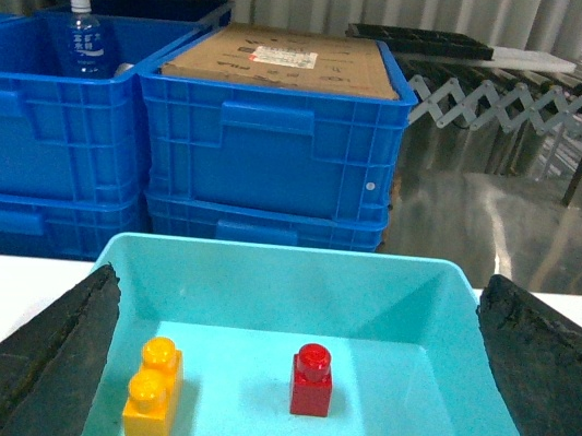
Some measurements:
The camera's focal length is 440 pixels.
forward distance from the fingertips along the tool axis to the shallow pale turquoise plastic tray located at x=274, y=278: 23.6cm
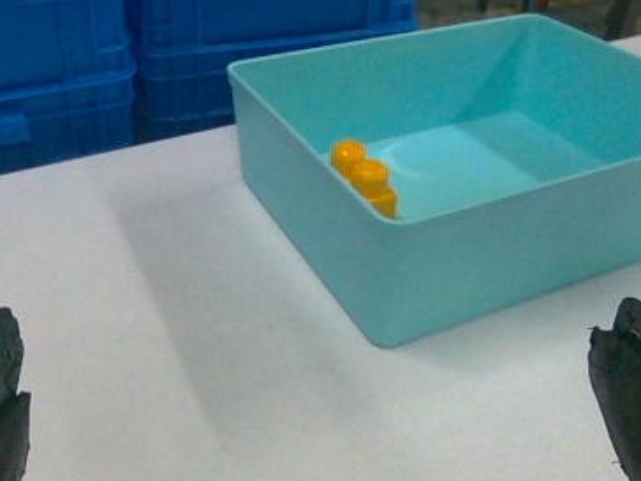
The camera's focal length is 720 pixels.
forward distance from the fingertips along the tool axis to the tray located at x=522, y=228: 25.4cm
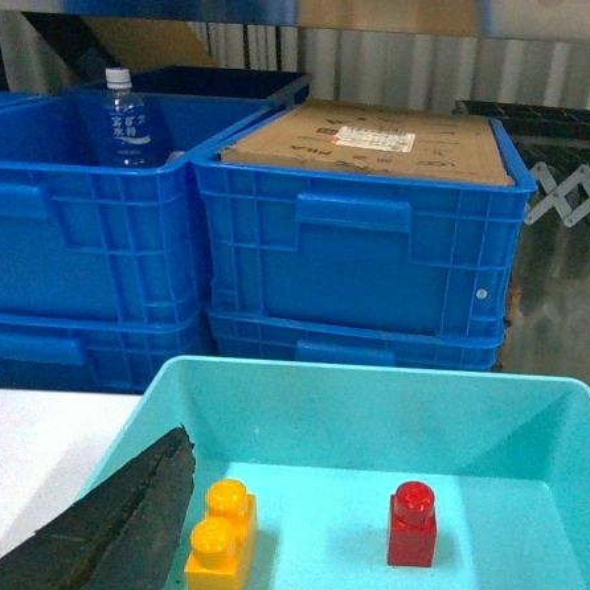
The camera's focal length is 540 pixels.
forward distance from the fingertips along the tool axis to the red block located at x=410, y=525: 16.2cm
